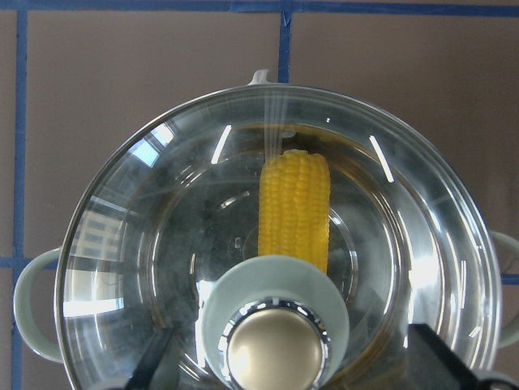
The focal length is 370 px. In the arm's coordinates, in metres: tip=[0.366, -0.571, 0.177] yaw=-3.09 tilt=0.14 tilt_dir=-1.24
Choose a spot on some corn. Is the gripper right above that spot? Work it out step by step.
Corn: pixel (294, 180)
Where the gripper would land: (289, 333)
Gap right in the picture ≈ 0.007 m
Gap up in the picture ≈ 0.071 m
Picture right, in the arm's axes = (cos(yaw), sin(yaw)) = (cos(-3.09), sin(-3.09)) = (-0.999, -0.052)
Picture up, in the arm's axes = (-sin(yaw), cos(yaw)) = (0.052, -0.999)
Move = gap right × picture right + gap up × picture up = 0.007 × (-0.999, -0.052) + 0.071 × (0.052, -0.999) = (-0.003, -0.071) m
Goal = tip + move = (0.366, -0.571) + (-0.003, -0.071) = (0.363, -0.642) m
Distance to move = √((-0.003)² + (-0.071)²) = 0.071 m
Lined up (within 0.02 m)? 0.071 ≥ 0.02, so no
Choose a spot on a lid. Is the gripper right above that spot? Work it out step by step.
Lid: pixel (165, 219)
Where the gripper would land: (289, 333)
Gap right in the picture ≈ -0.081 m
Gap up in the picture ≈ 0.046 m
Picture right, in the arm's axes = (cos(yaw), sin(yaw)) = (cos(-3.09), sin(-3.09)) = (-0.999, -0.052)
Picture up, in the arm's axes = (-sin(yaw), cos(yaw)) = (0.052, -0.999)
Move = gap right × picture right + gap up × picture up = -0.081 × (-0.999, -0.052) + 0.046 × (0.052, -0.999) = (0.083, -0.042) m
Goal = tip + move = (0.366, -0.571) + (0.083, -0.042) = (0.449, -0.613) m
Distance to move = √(0.083² + (-0.042)²) = 0.093 m
Lined up (within 0.02 m)? 0.093 ≥ 0.02, so no
